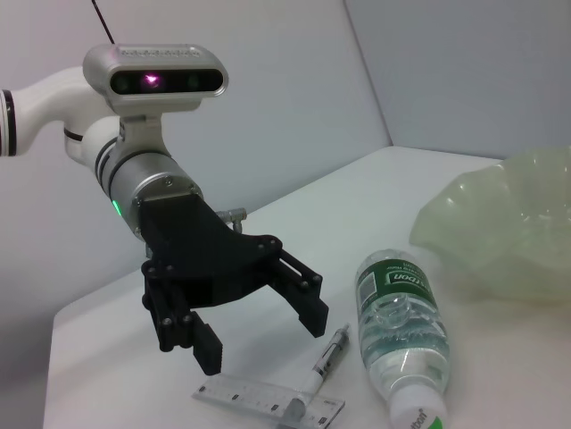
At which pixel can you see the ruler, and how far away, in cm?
(267, 402), 41.1 cm

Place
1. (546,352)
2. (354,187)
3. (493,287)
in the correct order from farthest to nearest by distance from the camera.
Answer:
(354,187) > (493,287) > (546,352)

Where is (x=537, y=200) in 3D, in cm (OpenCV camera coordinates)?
(23.2, -1.5, 51.3)

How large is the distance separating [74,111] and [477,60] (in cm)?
45.7

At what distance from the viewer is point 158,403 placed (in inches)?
18.66

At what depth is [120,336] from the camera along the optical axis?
0.631 metres

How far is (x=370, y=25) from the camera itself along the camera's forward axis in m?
0.817

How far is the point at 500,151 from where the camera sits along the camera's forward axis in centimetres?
68.9

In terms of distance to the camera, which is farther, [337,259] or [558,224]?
[337,259]

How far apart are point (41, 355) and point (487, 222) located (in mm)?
664

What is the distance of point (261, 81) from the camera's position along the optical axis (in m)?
0.847

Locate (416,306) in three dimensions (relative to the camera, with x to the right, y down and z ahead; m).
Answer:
(0.086, 0.062, 0.372)

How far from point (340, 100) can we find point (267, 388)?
57.3 centimetres

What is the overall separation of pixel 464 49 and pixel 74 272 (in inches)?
24.45

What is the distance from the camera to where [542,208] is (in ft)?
1.676

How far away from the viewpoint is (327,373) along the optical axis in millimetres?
424

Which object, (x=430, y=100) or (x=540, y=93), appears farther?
(x=430, y=100)

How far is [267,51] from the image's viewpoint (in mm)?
840

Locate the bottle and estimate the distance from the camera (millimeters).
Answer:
(402, 330), 356 millimeters
